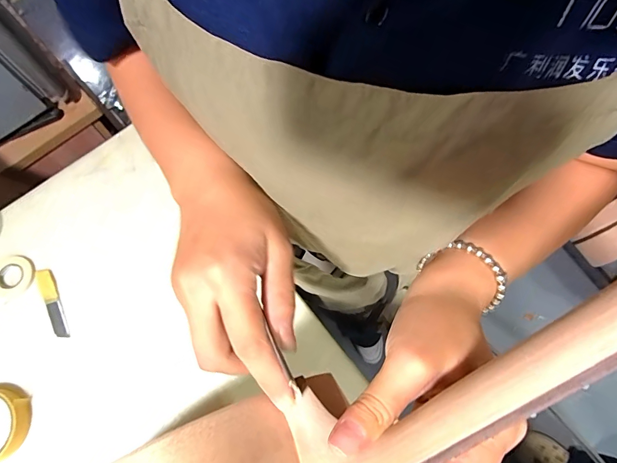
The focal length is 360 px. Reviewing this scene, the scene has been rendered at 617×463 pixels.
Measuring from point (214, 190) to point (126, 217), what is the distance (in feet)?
1.209

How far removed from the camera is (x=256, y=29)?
0.157 m

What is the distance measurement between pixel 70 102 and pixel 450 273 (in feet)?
2.600

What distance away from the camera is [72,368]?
0.434 metres

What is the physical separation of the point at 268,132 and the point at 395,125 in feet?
0.194

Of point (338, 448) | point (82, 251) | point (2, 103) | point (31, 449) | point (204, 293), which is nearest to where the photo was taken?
point (338, 448)

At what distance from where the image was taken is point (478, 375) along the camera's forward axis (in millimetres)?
135

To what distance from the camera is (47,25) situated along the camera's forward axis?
144.0cm

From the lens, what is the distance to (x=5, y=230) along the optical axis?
0.490 m

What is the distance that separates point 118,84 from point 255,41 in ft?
0.646

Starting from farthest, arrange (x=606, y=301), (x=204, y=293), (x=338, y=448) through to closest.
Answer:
(x=204, y=293)
(x=338, y=448)
(x=606, y=301)

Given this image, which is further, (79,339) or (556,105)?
(79,339)

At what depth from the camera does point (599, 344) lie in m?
0.108

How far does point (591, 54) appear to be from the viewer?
14.5cm

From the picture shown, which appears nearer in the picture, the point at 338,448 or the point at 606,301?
the point at 606,301

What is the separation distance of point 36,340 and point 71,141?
0.446 metres

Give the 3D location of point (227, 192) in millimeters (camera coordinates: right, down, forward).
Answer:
(-46, -21, 207)

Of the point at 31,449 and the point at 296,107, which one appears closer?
the point at 296,107

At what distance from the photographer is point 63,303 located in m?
0.460

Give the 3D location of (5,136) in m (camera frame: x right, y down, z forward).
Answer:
(-0.561, -0.174, 0.672)

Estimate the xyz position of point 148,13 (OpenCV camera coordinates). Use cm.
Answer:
(-7.7, -10.4, 18.2)

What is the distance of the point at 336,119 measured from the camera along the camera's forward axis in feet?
0.548

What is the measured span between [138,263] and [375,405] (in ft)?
1.446
